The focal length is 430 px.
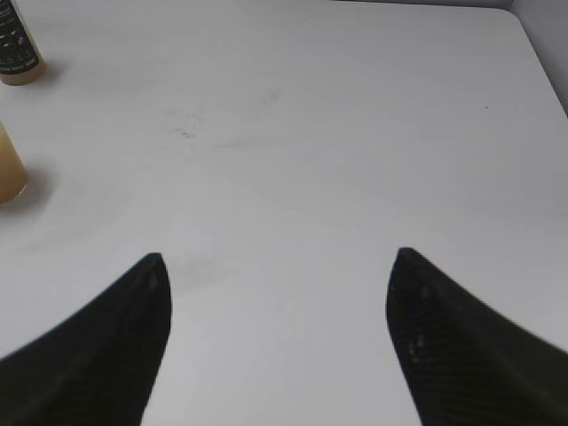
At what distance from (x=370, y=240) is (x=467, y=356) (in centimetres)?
30.3

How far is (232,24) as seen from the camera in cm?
58.8

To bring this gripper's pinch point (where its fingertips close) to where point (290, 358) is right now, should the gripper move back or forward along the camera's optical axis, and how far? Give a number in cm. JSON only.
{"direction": "forward", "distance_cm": 19.6}

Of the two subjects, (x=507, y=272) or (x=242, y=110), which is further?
(x=242, y=110)

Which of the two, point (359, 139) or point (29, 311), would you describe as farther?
point (359, 139)

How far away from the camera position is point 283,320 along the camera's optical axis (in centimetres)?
33.4

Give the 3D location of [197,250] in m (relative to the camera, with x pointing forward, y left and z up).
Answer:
(0.371, 0.075, -0.046)

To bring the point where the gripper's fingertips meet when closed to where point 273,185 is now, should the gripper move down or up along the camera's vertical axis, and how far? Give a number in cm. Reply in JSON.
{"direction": "up", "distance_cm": 3.6}

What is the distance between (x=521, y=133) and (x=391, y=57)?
0.585 feet

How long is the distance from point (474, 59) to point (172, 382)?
49.2 cm

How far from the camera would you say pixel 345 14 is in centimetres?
60.6

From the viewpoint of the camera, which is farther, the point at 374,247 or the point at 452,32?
the point at 452,32

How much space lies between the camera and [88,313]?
8.6cm

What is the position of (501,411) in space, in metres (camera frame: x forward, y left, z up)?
(0.068, -0.033, -0.033)

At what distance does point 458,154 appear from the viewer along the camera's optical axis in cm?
44.3

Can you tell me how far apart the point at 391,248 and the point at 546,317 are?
4.92 inches

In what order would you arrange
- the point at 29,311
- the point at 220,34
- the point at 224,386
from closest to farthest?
the point at 224,386, the point at 29,311, the point at 220,34

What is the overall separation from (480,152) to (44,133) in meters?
0.450

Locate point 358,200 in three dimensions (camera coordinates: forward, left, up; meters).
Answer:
(0.406, -0.067, -0.003)

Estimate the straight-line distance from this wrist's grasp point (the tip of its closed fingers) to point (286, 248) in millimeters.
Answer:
253

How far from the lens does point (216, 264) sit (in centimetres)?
36.3

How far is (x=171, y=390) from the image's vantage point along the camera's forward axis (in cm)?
30.4

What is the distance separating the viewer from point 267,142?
0.452 meters

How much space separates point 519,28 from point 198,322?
555mm

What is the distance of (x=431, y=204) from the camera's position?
40.4cm

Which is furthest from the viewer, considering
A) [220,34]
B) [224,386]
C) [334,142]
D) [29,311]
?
[220,34]

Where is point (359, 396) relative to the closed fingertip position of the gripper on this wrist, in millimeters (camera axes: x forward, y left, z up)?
(181, -52, -112)
